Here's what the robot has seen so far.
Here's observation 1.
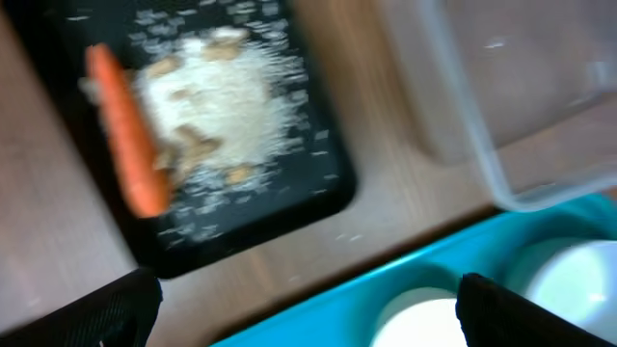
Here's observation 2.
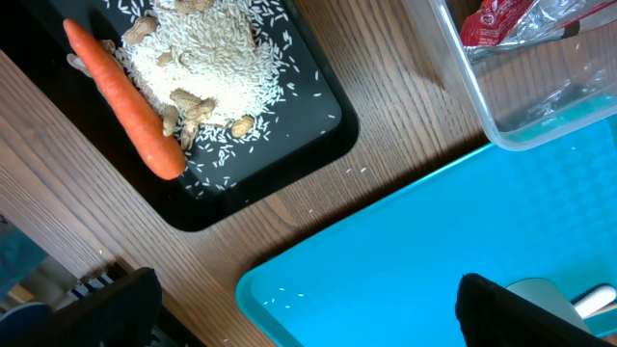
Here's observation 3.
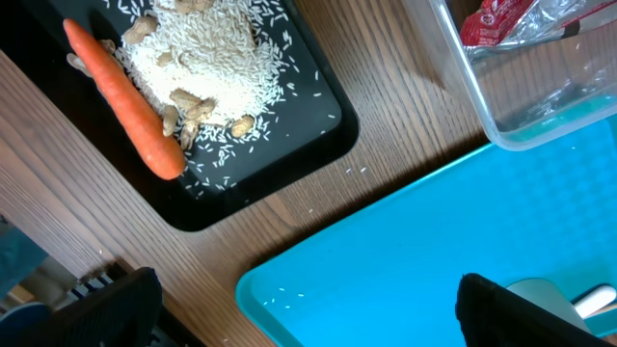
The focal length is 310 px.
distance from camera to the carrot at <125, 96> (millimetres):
243
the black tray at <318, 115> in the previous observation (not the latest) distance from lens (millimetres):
269
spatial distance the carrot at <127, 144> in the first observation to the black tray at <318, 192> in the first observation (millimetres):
155
